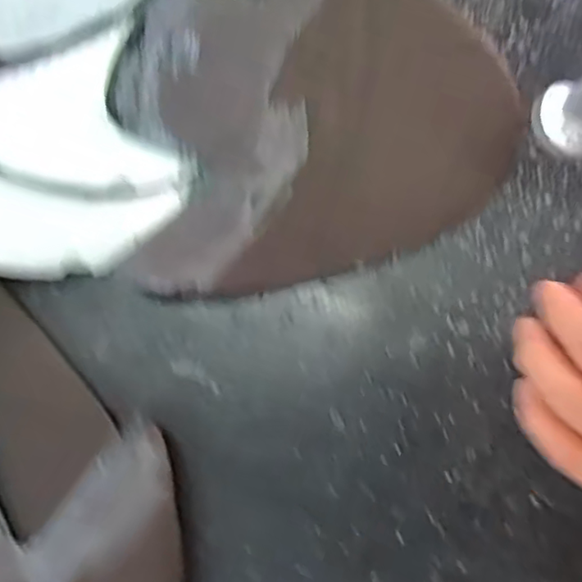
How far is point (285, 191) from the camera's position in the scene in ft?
0.90

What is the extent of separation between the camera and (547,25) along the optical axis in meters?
0.28

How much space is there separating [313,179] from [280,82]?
0.05m

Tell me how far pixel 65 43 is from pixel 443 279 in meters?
0.21

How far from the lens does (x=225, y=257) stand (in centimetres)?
26.7

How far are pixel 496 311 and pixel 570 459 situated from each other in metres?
0.07

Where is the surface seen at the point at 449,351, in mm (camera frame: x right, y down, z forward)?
(70, 26, 258)

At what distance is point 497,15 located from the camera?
0.28m

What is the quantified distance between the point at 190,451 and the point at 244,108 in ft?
0.51

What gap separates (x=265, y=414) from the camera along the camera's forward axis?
0.868 ft

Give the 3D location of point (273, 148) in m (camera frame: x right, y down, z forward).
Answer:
(-0.008, -0.068, 0.277)

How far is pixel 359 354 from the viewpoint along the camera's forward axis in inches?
10.36

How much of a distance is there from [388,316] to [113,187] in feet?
0.45

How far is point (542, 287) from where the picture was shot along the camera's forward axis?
24.3 cm

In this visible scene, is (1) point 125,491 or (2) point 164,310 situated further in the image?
(2) point 164,310

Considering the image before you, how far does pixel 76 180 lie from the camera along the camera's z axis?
0.27 metres

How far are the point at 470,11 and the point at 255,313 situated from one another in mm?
187

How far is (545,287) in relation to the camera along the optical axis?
0.792 ft

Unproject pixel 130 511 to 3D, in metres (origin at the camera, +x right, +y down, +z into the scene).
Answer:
(-0.061, 0.084, 0.248)
